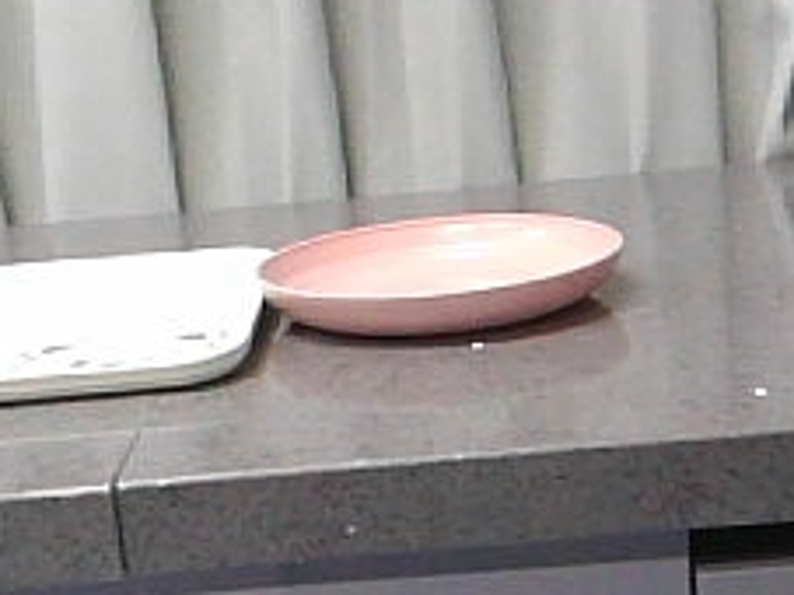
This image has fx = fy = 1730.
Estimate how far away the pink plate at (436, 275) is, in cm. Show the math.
Actual span: about 17.9 cm
Edges: (268, 291), (616, 259)
Span in pixels = sqrt((616 - 268)^2 + (291 - 259)^2) = 349 px
Depth = focal length * actual span / span in pixels = 1730 * 17.9 / 349 = 88.7 cm
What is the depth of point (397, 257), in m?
0.979
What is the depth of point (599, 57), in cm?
126.8
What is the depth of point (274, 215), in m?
1.249
